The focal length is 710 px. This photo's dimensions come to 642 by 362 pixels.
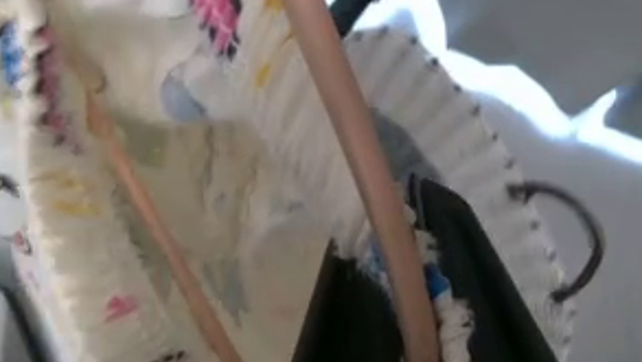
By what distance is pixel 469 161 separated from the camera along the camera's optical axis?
2.881ft

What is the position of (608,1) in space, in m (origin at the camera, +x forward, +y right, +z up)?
(1.104, 0.447, 0.278)

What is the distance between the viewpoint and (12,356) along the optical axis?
78.9 centimetres

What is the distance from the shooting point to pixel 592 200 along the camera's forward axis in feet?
4.715

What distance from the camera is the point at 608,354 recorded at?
4.545 ft

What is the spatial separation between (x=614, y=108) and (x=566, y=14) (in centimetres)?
32.4

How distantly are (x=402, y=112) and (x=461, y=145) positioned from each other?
3.71 inches

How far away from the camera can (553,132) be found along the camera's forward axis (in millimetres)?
1442

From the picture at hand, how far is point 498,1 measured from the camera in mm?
1182

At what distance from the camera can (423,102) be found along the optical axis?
0.887 metres

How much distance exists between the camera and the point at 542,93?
1379 millimetres

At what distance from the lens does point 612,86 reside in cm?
130.6

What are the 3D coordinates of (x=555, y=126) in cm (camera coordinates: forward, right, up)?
(143.4, 47.7, 11.0)

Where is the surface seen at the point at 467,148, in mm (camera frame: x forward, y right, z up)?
(872, 182, 40)
